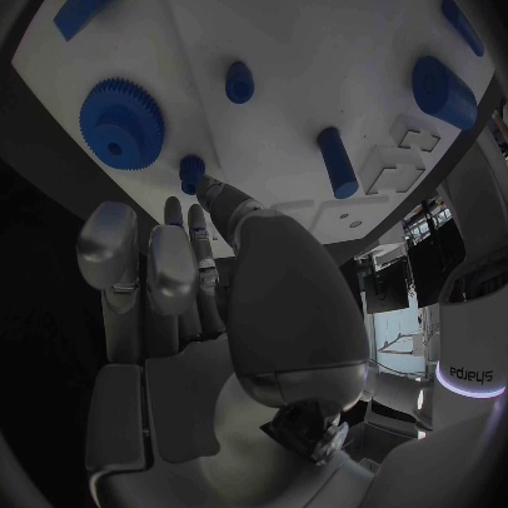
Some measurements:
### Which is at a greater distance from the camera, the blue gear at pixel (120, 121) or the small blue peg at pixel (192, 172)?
The small blue peg

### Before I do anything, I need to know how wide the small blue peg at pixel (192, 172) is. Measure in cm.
2.0 cm

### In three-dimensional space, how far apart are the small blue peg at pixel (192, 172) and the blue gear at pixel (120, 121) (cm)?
6.2 cm

